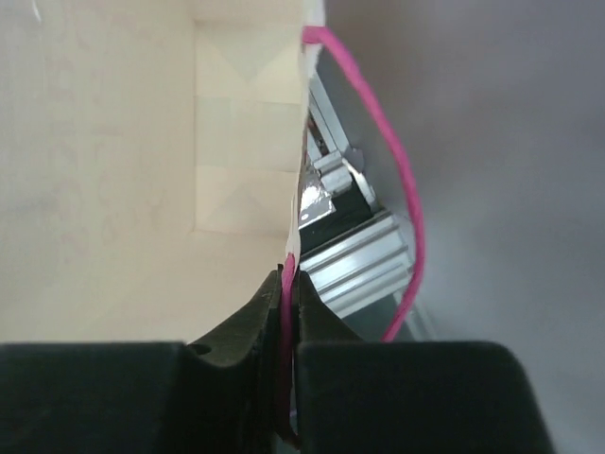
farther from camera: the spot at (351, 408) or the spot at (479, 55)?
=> I'd go with the spot at (479, 55).
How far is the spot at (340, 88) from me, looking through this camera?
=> It's about 14.9 inches away.
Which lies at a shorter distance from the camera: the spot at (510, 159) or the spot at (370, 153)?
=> The spot at (510, 159), I think.
